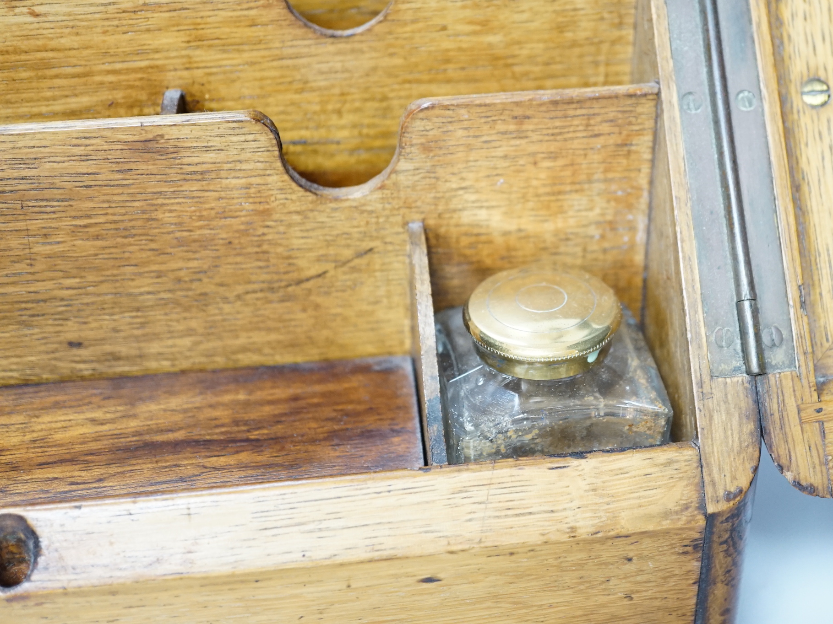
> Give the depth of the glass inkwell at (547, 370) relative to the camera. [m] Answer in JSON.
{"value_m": 0.283}
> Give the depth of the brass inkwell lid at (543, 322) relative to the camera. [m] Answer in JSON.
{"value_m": 0.286}
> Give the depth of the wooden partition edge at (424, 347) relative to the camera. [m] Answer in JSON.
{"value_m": 0.286}
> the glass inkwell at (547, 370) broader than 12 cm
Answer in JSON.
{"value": false}
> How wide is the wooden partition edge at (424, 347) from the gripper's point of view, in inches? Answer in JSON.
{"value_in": 0.2}
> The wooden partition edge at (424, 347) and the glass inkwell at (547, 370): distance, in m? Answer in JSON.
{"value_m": 0.027}
